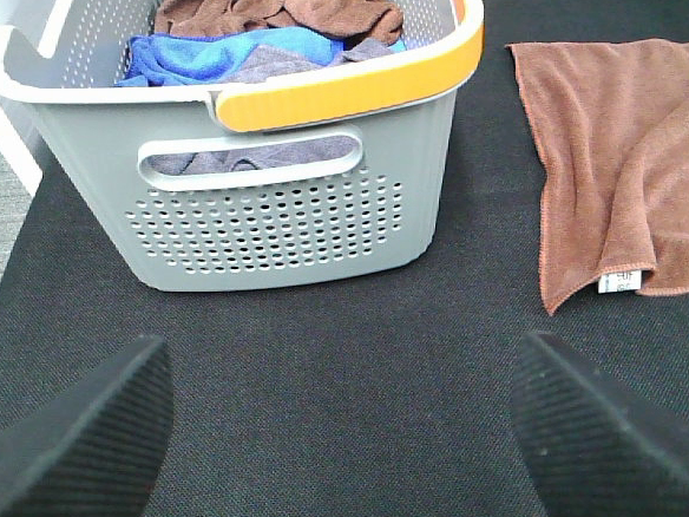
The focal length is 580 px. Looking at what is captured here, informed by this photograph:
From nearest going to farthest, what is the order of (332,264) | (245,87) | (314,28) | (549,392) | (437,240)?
(549,392) < (245,87) < (332,264) < (437,240) < (314,28)

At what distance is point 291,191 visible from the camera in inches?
13.39

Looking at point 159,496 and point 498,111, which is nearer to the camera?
point 159,496

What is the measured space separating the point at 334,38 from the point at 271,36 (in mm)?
59

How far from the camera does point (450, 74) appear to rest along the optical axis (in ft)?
0.942

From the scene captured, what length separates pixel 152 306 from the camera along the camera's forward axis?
0.428 metres

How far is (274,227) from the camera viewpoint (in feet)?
1.198

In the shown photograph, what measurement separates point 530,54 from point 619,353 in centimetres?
33.0

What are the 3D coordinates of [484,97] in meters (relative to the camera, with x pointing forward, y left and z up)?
(0.548, -0.133, 0.153)

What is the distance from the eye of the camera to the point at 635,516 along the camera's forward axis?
80 millimetres

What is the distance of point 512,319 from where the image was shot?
1.330ft

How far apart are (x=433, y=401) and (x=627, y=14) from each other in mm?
489

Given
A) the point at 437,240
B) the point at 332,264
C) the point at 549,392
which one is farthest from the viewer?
the point at 437,240

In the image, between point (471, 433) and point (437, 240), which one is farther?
point (437, 240)

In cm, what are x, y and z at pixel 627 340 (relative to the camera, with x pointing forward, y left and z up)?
(39.2, -18.6, -5.4)

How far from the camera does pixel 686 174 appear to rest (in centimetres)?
47.1

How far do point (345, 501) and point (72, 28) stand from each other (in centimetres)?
35.8

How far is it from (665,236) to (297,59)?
320 mm

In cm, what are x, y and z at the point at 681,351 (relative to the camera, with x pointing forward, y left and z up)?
(38.6, -21.8, -5.9)

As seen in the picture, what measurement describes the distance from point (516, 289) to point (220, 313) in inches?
8.37

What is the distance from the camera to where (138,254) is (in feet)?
1.270

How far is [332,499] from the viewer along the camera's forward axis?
34.3 centimetres

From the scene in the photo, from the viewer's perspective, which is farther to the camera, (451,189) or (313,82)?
(451,189)
